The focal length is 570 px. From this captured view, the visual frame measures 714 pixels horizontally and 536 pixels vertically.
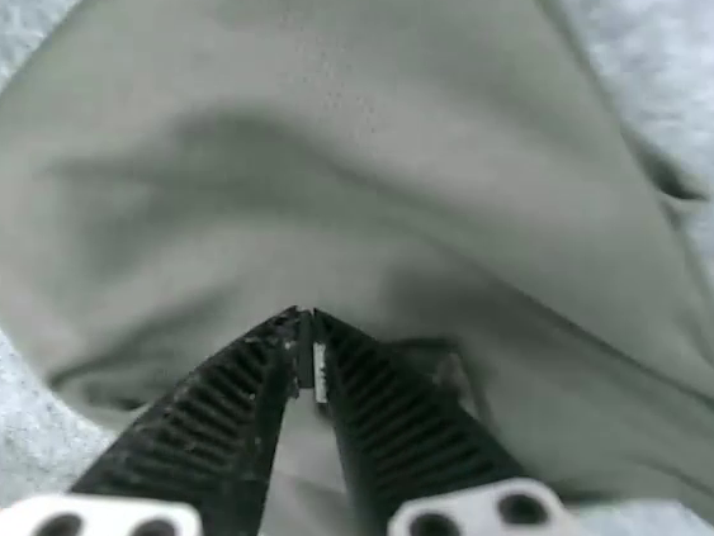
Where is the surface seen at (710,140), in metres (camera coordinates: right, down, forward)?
(0.075, -0.027, 0.123)

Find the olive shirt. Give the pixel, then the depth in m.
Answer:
(332,166), 0.127 m

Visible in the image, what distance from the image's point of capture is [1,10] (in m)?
0.13

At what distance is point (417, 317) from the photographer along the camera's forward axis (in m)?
0.14

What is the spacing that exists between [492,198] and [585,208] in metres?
0.02

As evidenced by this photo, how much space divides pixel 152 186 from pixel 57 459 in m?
0.13

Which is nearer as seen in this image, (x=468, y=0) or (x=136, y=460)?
(x=136, y=460)

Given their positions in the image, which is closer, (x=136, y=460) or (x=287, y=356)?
(x=136, y=460)

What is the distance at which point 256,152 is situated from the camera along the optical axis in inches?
5.08

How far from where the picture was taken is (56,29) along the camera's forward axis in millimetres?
126

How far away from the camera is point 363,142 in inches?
4.82

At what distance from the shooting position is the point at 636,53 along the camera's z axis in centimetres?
11.6

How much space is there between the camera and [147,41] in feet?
0.39

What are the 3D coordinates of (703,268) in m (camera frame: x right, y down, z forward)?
(0.082, 0.000, 0.138)

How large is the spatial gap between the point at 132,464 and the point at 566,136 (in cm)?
9.9

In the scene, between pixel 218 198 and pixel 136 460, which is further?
pixel 218 198

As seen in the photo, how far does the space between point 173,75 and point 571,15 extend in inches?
3.25

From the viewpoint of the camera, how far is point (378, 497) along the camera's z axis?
0.276 ft
